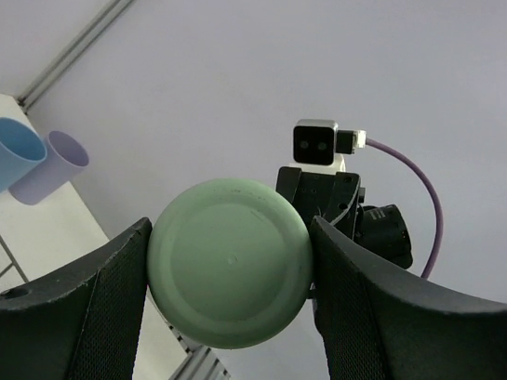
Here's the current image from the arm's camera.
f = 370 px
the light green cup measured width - 0.057 metres.
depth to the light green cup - 0.123 metres.
